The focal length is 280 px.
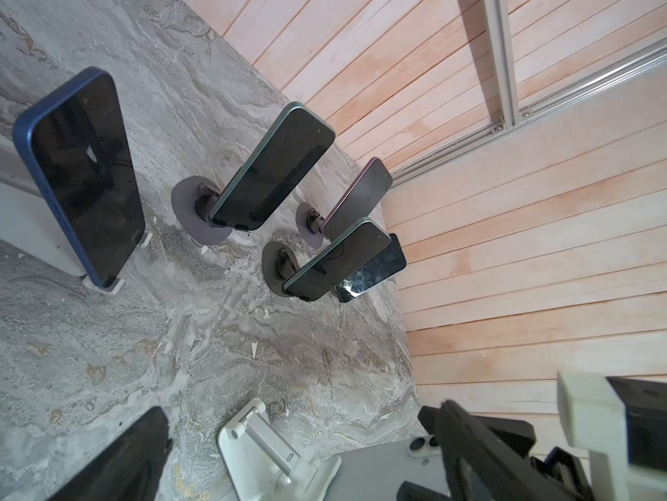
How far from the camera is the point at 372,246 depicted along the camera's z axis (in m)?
0.38

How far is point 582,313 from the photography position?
682mm

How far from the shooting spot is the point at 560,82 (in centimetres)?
74.6

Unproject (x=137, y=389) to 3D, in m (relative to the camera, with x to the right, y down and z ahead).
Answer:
(-0.174, 0.115, 0.227)

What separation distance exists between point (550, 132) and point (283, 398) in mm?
863

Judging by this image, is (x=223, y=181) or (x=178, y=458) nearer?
(x=178, y=458)

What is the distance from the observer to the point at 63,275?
0.20 metres

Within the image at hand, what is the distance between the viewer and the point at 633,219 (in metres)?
0.67

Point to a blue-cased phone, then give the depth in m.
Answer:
[83, 173], 0.154 m

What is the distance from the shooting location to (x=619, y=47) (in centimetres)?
68.9

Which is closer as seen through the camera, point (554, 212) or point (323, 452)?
point (323, 452)

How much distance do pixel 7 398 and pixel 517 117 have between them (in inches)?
39.11

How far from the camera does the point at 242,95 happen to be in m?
0.47

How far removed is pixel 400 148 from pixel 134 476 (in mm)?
892

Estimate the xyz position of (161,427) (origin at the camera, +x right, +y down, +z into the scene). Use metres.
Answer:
(-0.054, 0.052, 0.081)

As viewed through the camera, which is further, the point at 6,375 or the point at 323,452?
the point at 323,452

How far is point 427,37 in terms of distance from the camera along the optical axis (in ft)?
1.93

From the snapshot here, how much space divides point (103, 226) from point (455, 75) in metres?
0.74
